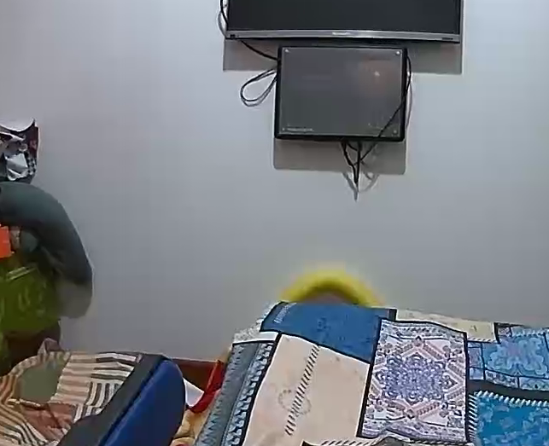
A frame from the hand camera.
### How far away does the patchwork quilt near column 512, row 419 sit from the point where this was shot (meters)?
0.751 m.

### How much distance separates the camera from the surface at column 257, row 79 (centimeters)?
166.3 cm.

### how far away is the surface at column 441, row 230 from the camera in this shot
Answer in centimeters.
162.4 cm.

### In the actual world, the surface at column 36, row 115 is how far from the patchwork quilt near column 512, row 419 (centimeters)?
182.7 cm.

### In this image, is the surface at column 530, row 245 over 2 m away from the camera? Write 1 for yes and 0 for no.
0

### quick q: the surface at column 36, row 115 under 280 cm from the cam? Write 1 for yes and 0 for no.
1

